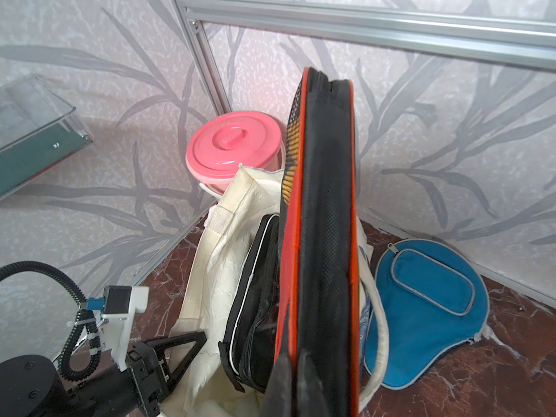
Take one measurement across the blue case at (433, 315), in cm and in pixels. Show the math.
Real span ≈ 20.7 cm
Edge pixels: (428, 241), (437, 360)
Span in the image = √((437 − 428)² + (360 − 241)²) = 119 px
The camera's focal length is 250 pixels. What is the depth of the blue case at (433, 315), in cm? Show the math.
Depth = focal length × real span / span in the image = 250 × 20.7 / 119 = 43.5 cm
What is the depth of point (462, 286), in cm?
46.7
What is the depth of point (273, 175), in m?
0.372
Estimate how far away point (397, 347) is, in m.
0.429
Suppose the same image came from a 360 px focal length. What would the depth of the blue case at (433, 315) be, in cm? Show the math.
Depth = focal length × real span / span in the image = 360 × 20.7 / 119 = 62.6 cm
